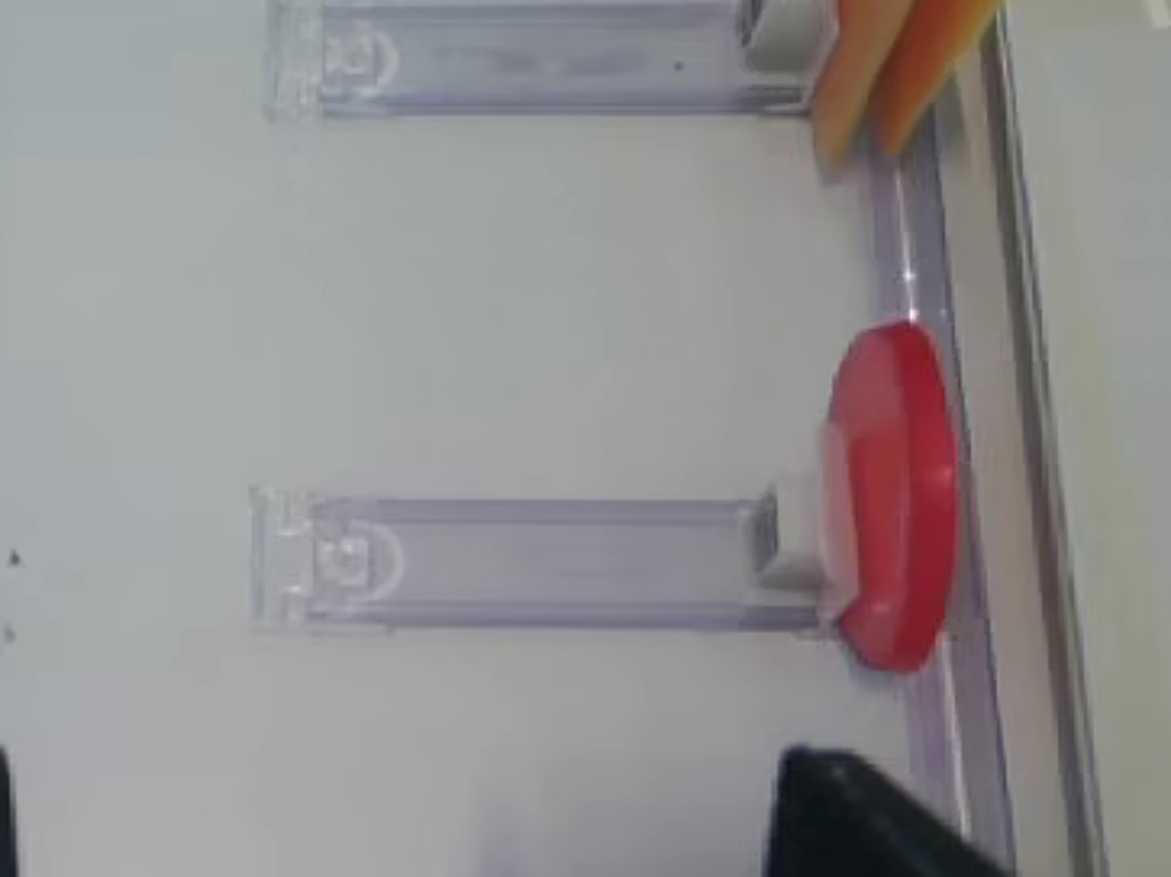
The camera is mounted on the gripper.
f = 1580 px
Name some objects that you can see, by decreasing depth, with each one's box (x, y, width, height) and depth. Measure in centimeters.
clear plastic rail: [252, 490, 567, 142], 41.0 cm
red plastic disc: [829, 322, 129, 349], 34.5 cm

